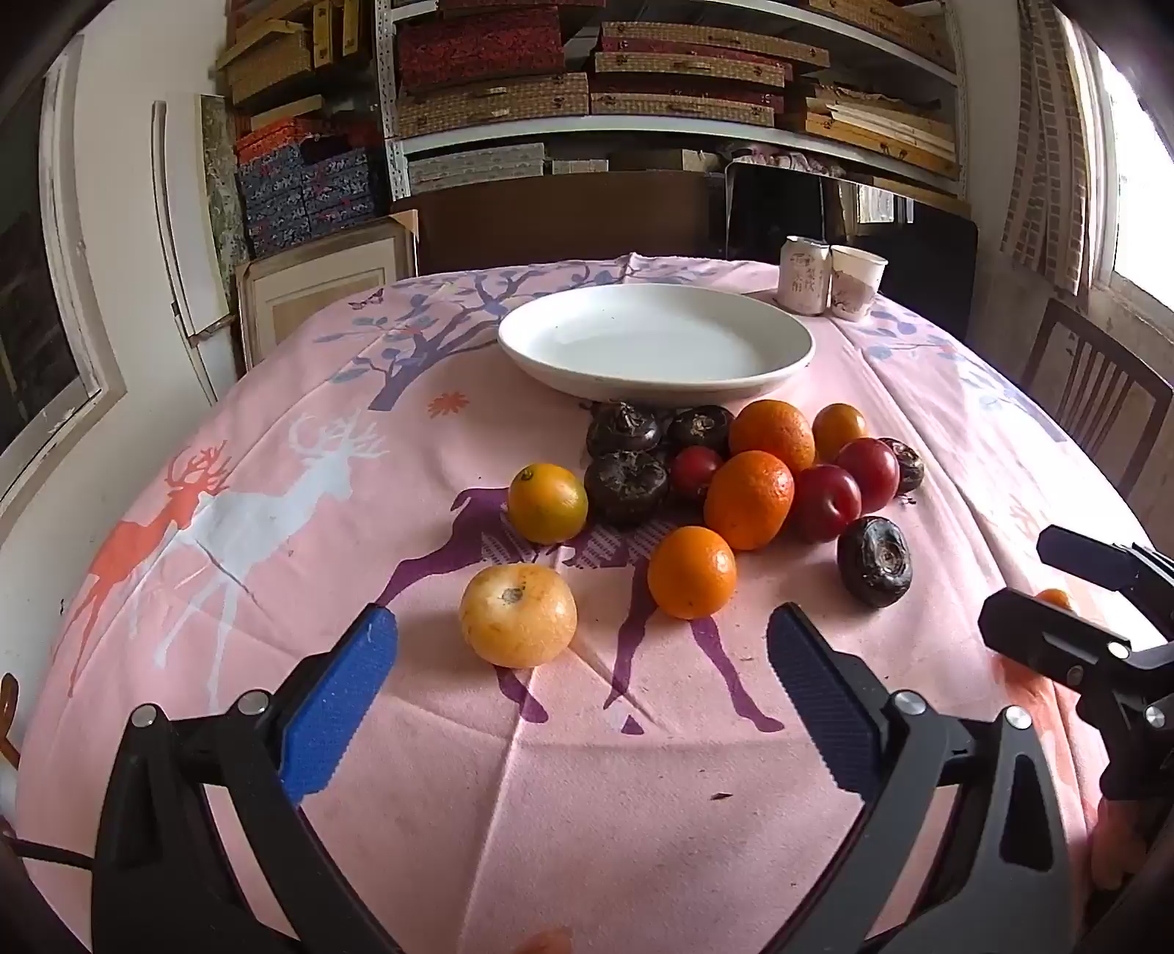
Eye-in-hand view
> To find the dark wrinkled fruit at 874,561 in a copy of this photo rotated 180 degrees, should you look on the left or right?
left
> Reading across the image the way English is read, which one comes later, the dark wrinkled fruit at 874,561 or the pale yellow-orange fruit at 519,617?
the dark wrinkled fruit
